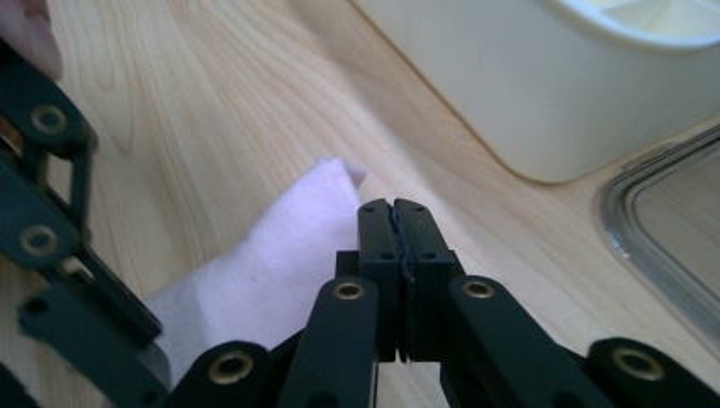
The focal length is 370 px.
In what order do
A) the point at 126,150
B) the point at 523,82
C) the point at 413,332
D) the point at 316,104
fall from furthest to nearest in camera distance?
1. the point at 316,104
2. the point at 126,150
3. the point at 523,82
4. the point at 413,332

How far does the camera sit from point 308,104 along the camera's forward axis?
0.637 feet

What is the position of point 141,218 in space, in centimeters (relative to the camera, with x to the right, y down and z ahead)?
(-8.8, 0.6, 14.9)

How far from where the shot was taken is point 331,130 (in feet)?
0.61

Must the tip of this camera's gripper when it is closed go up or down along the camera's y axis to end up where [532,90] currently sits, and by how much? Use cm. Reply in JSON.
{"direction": "up", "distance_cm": 5.0}

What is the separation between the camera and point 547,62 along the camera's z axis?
0.421 ft

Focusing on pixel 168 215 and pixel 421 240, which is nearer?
pixel 421 240

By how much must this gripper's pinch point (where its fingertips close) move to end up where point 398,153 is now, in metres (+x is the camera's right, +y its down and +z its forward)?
(0.010, -0.031, 0.066)

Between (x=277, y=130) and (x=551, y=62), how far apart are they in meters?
0.12

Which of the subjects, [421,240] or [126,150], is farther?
[126,150]

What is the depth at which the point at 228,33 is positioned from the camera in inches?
8.93

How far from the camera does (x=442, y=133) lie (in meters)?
0.19

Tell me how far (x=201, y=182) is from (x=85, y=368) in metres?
0.10

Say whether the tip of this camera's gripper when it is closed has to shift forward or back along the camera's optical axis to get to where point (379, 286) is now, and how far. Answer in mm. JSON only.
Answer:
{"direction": "back", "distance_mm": 48}

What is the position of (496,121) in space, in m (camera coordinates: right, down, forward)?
(0.063, -0.037, 0.168)

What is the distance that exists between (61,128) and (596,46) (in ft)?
0.45

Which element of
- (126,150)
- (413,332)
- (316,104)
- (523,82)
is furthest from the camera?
(316,104)

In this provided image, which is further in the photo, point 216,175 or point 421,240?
point 216,175

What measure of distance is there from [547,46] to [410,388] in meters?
0.12

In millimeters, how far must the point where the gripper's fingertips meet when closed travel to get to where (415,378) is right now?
53

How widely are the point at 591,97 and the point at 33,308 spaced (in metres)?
0.16

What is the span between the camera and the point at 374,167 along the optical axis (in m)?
0.17

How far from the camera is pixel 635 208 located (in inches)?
6.46

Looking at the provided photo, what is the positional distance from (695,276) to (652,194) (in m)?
0.04

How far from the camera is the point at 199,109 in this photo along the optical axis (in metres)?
0.19

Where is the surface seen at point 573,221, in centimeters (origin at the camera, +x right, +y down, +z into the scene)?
(9.5, 0.8, 16.3)

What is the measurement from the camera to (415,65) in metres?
0.21
